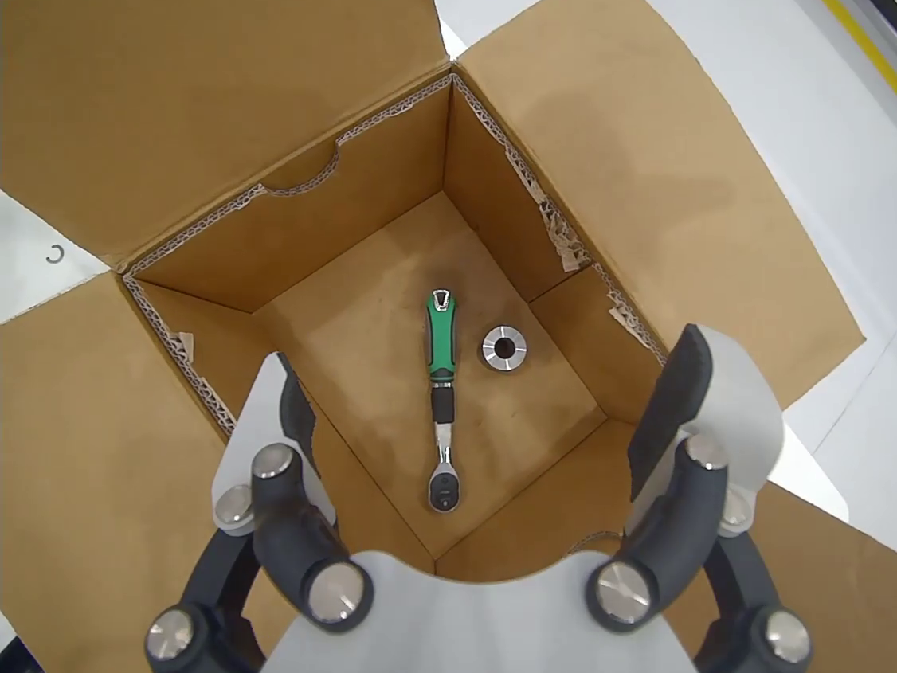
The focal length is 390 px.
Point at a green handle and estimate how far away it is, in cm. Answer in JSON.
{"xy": [439, 377], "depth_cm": 35.1}
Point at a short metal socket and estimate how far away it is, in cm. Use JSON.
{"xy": [506, 347], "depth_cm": 34.4}
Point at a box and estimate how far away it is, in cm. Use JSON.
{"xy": [198, 50], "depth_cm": 16.4}
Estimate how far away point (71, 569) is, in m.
0.166
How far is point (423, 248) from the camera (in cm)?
37.7
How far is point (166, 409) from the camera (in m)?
0.193
